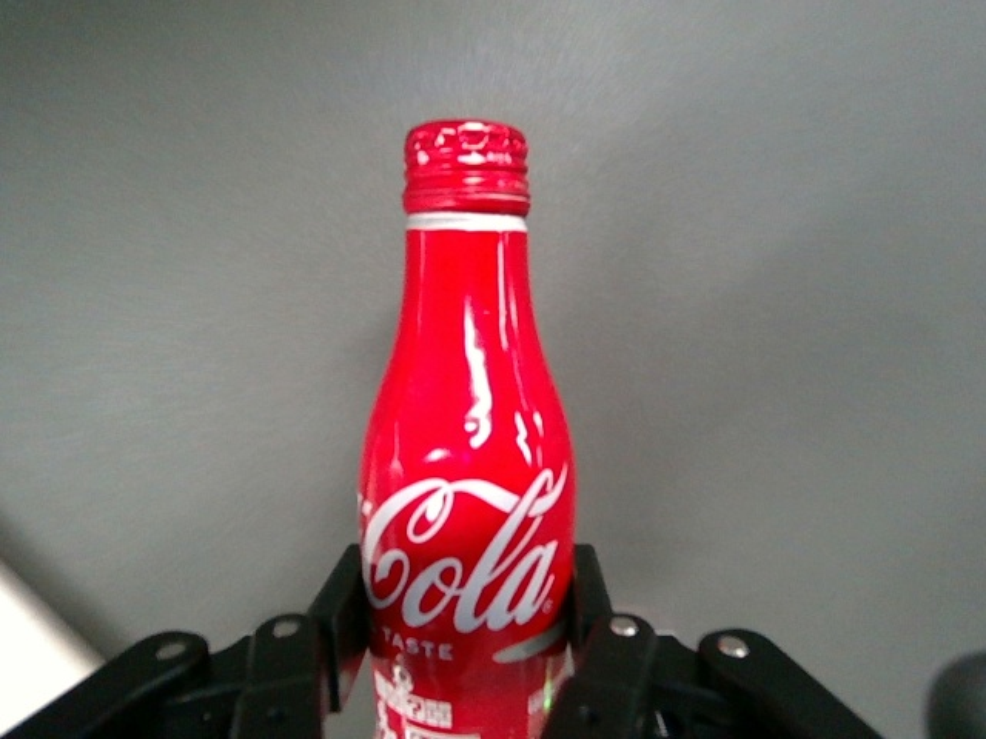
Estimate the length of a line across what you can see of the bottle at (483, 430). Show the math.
Real size ≈ 4.3 cm
Edges: (367, 430), (567, 430)
Size in the image = 567 − 367 = 200 px
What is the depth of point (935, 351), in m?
0.268
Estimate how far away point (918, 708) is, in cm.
29.0
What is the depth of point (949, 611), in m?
0.286
